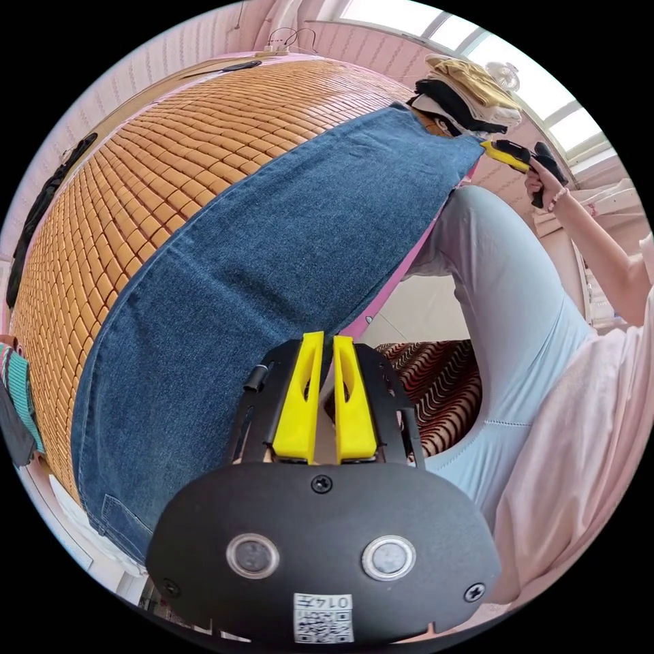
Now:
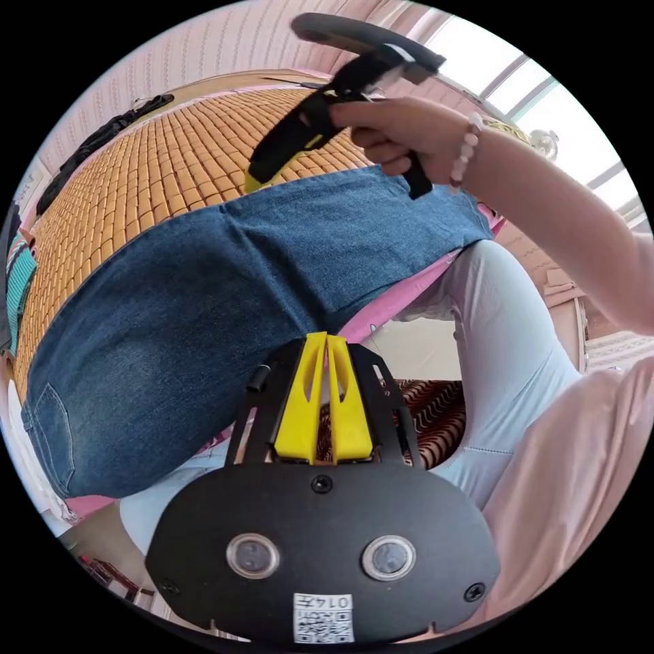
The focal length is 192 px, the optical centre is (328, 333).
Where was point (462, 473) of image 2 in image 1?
[486, 448]
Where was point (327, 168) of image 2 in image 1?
[273, 152]
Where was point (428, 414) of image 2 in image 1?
[443, 382]
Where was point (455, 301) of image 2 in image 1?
[450, 260]
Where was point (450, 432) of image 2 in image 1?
[468, 400]
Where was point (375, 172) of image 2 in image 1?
[328, 139]
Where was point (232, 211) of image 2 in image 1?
[184, 249]
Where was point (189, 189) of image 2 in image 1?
[132, 233]
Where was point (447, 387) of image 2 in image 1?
[457, 349]
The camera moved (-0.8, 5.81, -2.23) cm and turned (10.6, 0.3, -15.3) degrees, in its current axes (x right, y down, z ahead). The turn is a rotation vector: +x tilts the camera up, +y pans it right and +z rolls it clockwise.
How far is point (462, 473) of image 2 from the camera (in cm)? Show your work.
Same point in image 1: (486, 448)
Lens distortion: too large to triangulate
Estimated depth: about 17.2 cm
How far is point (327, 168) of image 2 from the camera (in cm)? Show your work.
Same point in image 1: (273, 152)
Lens distortion: too large to triangulate
Estimated depth: about 29.7 cm
